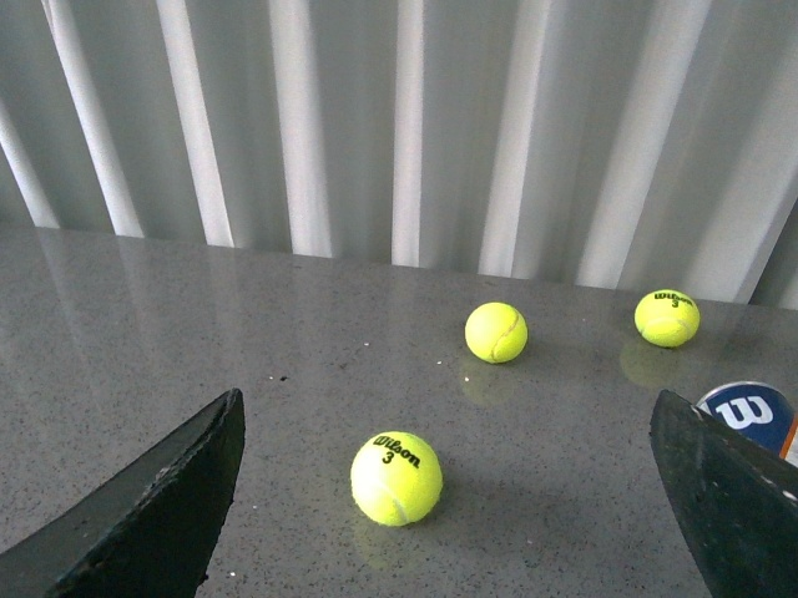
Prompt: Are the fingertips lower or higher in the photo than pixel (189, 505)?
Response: Higher.

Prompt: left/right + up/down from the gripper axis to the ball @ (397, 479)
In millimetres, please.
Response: 10 mm to the left / 210 mm down.

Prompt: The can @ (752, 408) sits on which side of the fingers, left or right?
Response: Right.

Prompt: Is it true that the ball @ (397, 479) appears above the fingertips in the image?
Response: No.

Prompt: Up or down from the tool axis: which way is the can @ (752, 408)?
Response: Down.

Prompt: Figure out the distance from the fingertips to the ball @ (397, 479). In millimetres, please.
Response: Approx. 267 mm.

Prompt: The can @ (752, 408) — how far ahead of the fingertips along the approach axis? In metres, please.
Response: Approx. 0.190 m.

